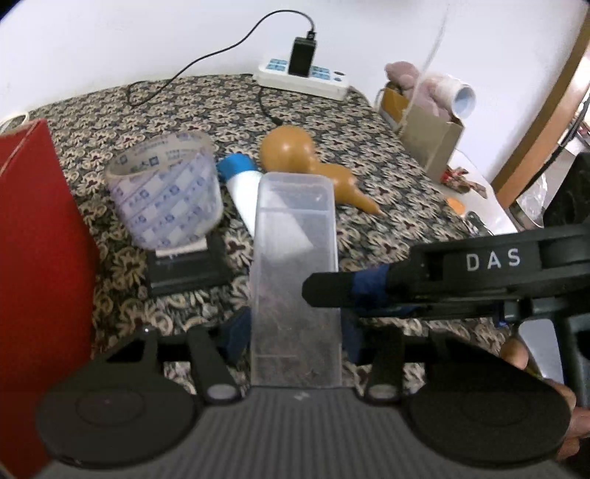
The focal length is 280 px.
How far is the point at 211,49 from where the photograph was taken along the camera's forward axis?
0.396m

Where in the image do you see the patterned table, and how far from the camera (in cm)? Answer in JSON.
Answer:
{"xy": [387, 177], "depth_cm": 32.5}

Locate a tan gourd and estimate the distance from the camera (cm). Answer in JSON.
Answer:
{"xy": [310, 162], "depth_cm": 25.2}

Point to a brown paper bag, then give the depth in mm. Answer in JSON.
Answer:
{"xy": [428, 136], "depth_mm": 391}

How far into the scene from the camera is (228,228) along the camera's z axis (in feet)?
0.745

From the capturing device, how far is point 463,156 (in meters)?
0.749

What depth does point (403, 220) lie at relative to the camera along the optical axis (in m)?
0.282

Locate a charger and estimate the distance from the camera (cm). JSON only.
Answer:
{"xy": [302, 74], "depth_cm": 40.0}

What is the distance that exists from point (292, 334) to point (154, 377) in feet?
0.251

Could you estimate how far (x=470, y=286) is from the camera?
0.213 ft

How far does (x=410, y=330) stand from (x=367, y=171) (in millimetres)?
199

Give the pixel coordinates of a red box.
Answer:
(33, 258)

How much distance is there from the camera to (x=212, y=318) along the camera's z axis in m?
0.179

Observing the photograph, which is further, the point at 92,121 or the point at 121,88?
the point at 121,88

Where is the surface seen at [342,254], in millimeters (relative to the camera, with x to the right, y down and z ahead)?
(33, 8, 238)

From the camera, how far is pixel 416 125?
397 mm

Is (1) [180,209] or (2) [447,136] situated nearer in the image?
(1) [180,209]

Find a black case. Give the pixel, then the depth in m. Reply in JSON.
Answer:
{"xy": [188, 265], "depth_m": 0.178}

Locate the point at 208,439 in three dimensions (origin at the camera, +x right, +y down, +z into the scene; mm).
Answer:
(-19, 38, 42)

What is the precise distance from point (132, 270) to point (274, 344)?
13.7 cm

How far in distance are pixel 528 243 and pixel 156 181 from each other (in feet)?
0.585

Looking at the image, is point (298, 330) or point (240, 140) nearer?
point (298, 330)

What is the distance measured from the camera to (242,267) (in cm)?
20.9
